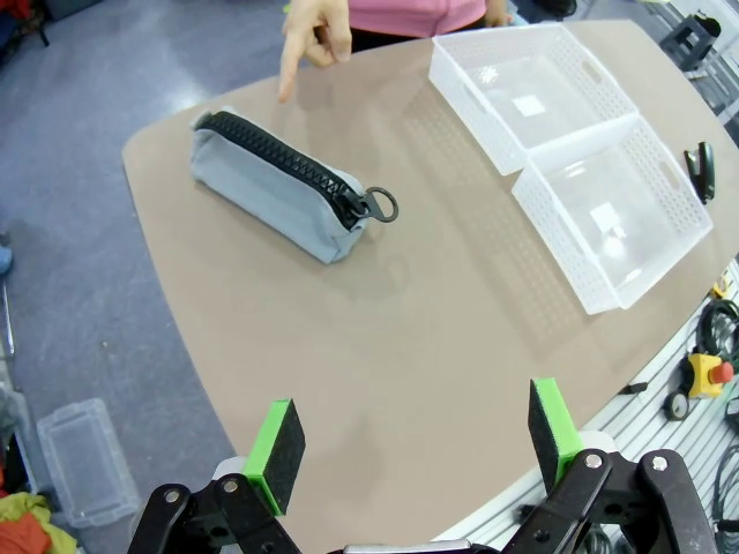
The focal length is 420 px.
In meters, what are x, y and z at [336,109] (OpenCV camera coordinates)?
(-0.046, -0.234, 0.525)

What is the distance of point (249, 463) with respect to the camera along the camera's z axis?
10.8cm

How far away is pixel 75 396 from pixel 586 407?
1474mm

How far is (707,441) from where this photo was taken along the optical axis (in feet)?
1.970

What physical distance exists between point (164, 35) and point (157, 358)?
159.9 cm

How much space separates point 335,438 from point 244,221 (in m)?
0.256

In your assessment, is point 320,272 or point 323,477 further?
point 320,272

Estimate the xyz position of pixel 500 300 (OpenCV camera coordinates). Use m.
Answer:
(0.150, 0.019, 0.472)

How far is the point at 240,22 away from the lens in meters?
1.737

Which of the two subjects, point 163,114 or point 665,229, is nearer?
point 665,229

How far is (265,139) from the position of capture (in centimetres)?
38.0

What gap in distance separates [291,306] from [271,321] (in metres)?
0.026

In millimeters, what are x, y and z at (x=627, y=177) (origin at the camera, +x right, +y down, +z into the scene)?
(414, -173, 574)

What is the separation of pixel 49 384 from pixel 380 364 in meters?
1.379

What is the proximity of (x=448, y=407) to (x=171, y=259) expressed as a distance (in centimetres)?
34.2

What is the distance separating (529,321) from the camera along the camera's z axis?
1.541ft

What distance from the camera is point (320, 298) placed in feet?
1.449

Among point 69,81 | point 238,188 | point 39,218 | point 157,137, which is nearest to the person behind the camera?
point 238,188

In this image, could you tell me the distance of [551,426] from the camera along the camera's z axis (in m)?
0.100

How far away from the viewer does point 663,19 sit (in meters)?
2.216

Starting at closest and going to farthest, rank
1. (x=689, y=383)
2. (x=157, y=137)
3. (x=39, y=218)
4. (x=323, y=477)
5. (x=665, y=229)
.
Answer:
(x=323, y=477), (x=157, y=137), (x=665, y=229), (x=689, y=383), (x=39, y=218)

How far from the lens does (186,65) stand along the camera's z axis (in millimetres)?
1621

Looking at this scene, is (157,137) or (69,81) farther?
(69,81)
